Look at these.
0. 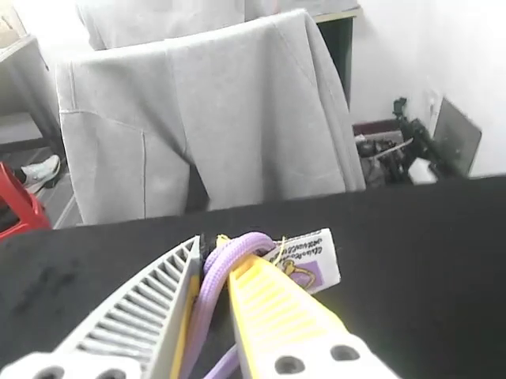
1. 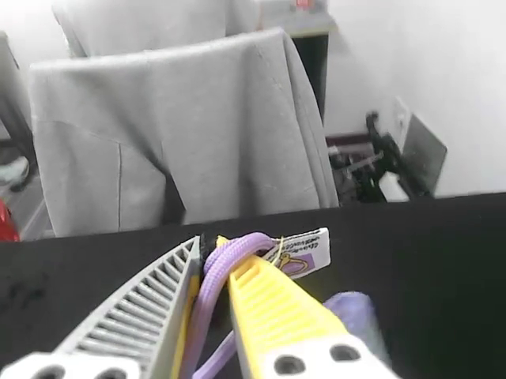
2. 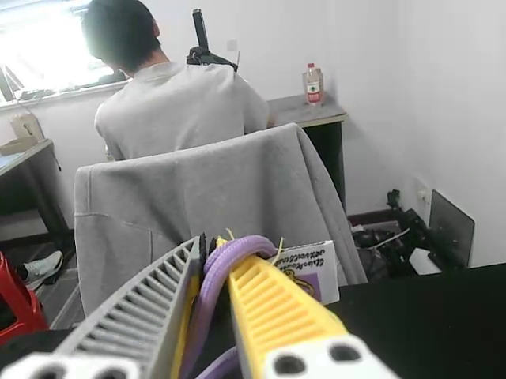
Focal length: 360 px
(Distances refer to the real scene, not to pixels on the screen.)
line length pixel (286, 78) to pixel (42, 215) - 1.8 m
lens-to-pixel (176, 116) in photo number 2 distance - 0.8 m
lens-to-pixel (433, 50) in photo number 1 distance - 1.4 m
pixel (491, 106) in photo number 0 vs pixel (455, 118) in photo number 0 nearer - pixel (491, 106) in photo number 0
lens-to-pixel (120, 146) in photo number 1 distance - 0.7 m
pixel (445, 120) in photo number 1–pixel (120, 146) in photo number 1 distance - 1.2 m
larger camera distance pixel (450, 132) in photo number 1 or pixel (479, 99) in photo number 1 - pixel (450, 132) in photo number 1
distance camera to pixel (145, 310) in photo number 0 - 0.1 m
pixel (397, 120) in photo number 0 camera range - 2.0 m
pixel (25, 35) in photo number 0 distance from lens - 2.1 m
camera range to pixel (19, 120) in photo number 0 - 2.2 m
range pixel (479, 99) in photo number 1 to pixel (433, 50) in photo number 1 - 0.3 m
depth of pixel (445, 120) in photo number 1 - 1.4 m
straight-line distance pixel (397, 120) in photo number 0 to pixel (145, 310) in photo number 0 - 2.1 m
